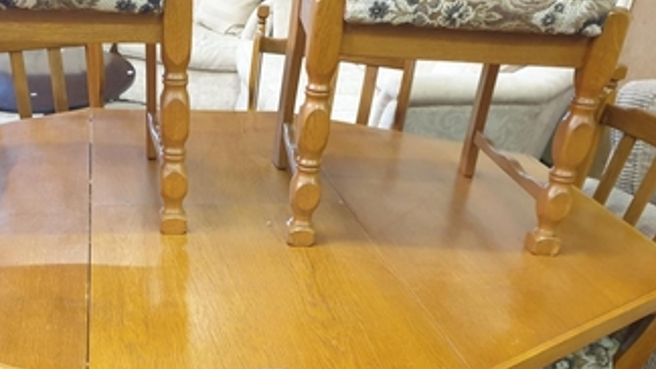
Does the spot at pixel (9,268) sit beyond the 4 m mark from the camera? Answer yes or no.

No

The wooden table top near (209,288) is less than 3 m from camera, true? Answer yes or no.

Yes

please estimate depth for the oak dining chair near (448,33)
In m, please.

1.67 m

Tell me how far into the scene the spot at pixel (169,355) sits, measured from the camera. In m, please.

1.55 m

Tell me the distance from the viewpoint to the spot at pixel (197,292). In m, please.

1.69 m

